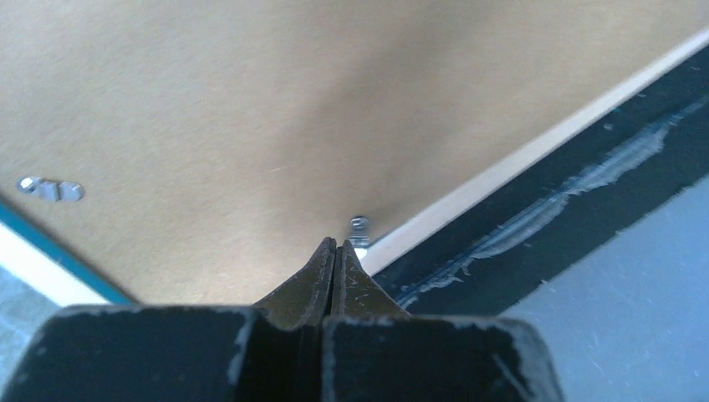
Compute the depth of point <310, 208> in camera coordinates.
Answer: Roughly 169 millimeters from the viewpoint.
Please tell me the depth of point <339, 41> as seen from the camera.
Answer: About 146 millimeters from the camera.
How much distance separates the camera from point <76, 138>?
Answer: Close to 147 millimeters.
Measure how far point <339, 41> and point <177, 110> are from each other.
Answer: About 71 millimeters.
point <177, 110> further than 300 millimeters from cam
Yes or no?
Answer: no
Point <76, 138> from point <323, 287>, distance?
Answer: I'd say 129 millimeters.
